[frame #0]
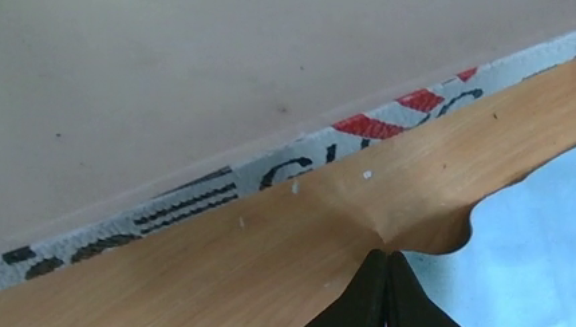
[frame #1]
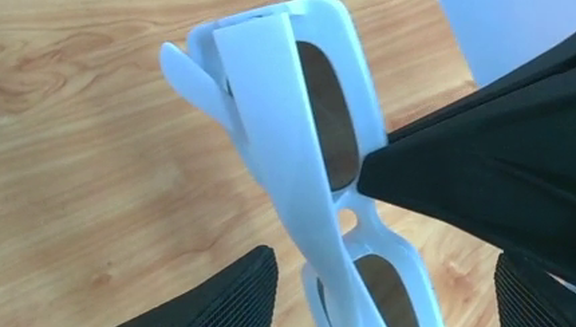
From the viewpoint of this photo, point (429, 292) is 19.2 centimetres away.
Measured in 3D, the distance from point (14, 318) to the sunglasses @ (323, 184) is 19.6 centimetres.
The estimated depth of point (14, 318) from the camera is 27.9 centimetres.
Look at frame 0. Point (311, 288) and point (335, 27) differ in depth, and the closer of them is point (335, 27).
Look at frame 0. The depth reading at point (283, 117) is 9.9 centimetres.
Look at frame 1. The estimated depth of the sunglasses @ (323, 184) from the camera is 14.9 centimetres.
